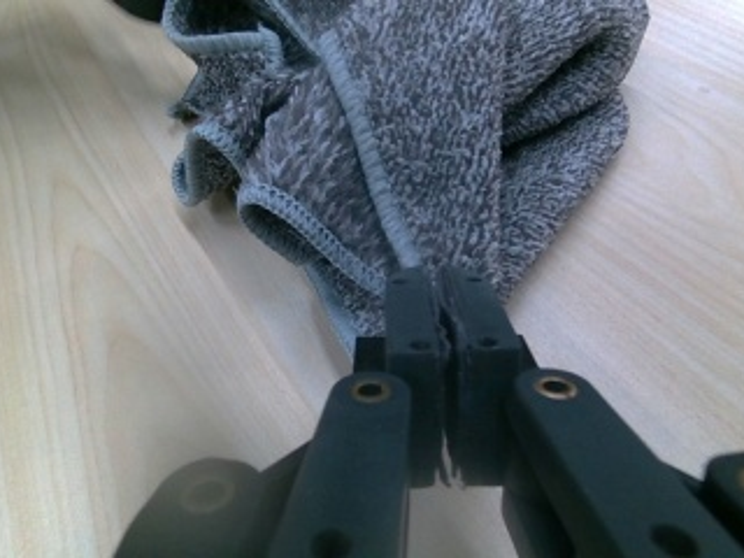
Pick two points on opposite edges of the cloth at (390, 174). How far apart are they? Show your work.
Real size ≈ 13.6 cm
Opposite edges: (173, 174), (598, 174)
Apparent size = 598 - 173 = 425 px
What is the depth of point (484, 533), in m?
0.108
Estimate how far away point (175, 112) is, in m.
0.206
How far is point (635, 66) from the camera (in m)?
0.190
